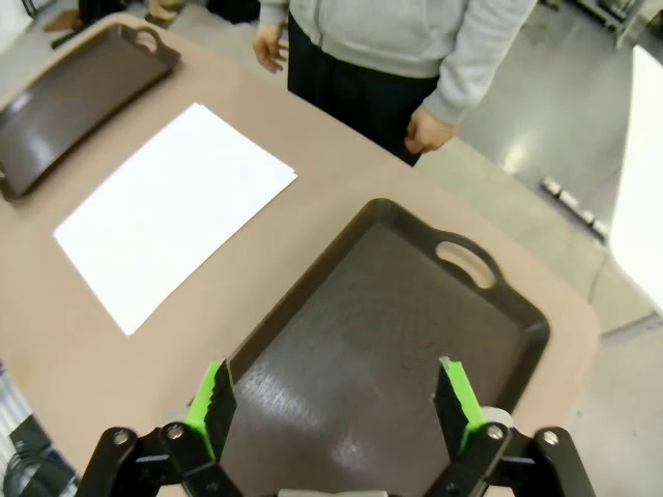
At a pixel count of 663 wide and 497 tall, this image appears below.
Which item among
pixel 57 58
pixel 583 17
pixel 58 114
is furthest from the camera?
pixel 583 17

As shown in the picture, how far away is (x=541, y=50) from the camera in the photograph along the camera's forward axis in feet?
7.540

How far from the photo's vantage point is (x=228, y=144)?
19.91 inches

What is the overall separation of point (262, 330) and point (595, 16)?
514.8cm

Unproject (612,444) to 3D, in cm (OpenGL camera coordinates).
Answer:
(128.2, -86.3, -122.1)

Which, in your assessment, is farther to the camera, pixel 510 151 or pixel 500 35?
pixel 510 151

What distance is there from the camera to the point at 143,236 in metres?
0.439

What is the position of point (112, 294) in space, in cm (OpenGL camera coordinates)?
(-27.6, -4.5, -40.6)

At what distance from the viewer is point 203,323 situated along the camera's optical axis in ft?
1.331

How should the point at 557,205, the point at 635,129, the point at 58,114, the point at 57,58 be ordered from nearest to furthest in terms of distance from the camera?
the point at 58,114, the point at 57,58, the point at 635,129, the point at 557,205

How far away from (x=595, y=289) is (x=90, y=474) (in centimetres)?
196.9

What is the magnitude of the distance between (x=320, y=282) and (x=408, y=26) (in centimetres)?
41.1

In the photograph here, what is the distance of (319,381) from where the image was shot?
0.388 m

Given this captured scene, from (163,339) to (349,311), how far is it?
219mm

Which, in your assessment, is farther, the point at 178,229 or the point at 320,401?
the point at 178,229

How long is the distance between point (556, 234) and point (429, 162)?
72.2 centimetres

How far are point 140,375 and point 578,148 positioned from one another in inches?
94.65

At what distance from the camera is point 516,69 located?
6.901 ft

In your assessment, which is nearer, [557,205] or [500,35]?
[500,35]

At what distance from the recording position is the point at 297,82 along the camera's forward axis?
77.1cm

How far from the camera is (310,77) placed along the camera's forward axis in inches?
28.36

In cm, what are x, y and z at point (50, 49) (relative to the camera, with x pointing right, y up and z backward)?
(-216.4, 158.7, -189.7)

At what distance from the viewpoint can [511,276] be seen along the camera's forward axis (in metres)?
0.467
